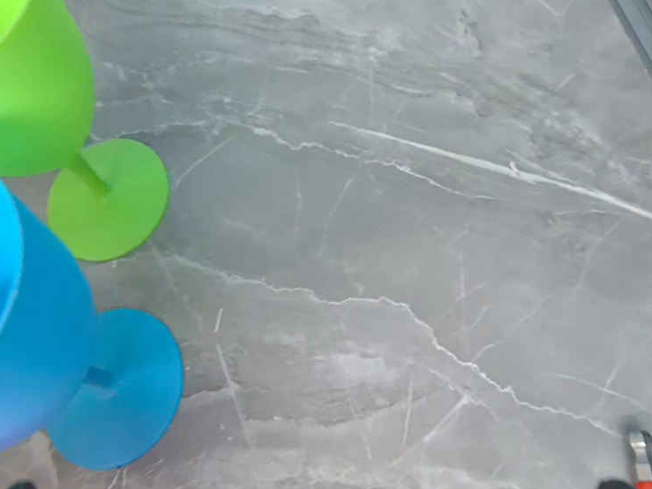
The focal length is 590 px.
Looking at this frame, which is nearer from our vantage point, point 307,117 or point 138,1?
point 307,117

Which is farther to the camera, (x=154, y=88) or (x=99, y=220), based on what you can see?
(x=154, y=88)

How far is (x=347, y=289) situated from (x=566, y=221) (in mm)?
124

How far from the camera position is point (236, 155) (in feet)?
1.171

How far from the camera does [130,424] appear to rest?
1.010ft

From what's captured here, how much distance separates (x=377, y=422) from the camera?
0.986 feet

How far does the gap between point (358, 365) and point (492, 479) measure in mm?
78

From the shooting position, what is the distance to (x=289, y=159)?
35.2cm

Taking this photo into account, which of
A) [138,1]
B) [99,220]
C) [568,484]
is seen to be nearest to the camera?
[568,484]

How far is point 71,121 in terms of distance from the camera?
0.244m

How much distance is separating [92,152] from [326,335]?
182 millimetres

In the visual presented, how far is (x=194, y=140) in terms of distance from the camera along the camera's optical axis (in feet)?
1.190

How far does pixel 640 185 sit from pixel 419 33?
15.6 cm

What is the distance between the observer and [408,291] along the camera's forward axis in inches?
12.59

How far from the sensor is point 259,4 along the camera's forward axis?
15.51 inches

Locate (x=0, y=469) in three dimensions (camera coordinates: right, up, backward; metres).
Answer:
(-0.164, -0.103, -0.309)

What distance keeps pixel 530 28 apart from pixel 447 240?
14.8 cm

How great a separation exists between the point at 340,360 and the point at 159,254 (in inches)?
4.61

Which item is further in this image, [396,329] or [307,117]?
[307,117]

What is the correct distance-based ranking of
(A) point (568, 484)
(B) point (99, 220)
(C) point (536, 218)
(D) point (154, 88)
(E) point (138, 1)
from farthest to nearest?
1. (E) point (138, 1)
2. (D) point (154, 88)
3. (B) point (99, 220)
4. (C) point (536, 218)
5. (A) point (568, 484)

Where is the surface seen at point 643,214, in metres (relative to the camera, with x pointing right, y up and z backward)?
(0.170, 0.016, -0.322)

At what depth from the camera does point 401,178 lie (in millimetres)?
342

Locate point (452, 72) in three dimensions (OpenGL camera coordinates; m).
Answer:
(0.078, 0.101, -0.362)
